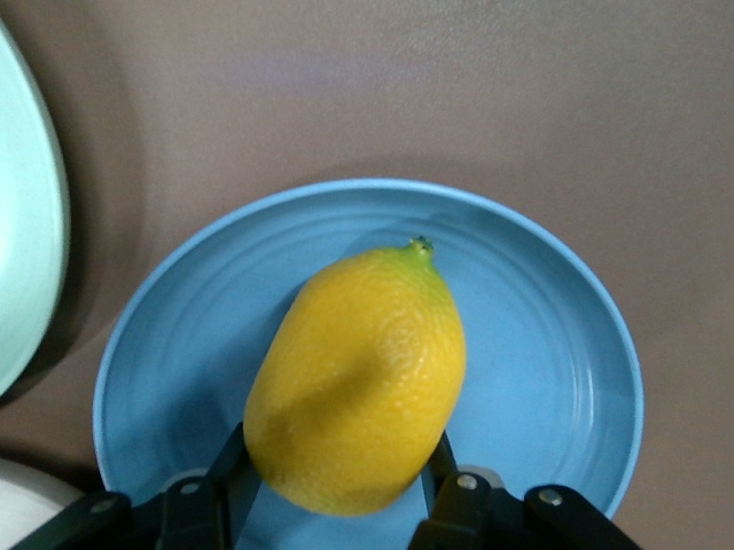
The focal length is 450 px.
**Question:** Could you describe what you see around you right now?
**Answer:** A yellow lemon with a greenish stem end is on a blue plate, with my black gripper fingers on either side of its lower end. Part of a pale green dish shows at the left, and the edge of a whitish object is in the lower left corner.

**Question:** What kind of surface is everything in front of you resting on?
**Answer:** Things are resting on a plain, smooth, brownish-grey surface.

**Question:** Work out how far the oval yellow lemon at [358, 379] is from the point at [616, 454]. Roughly is fine. Tell me briefly.
**Answer:** 12 cm or so.

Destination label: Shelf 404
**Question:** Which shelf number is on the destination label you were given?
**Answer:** Shelf 404

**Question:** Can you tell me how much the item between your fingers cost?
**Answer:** I can't tell its price from here.

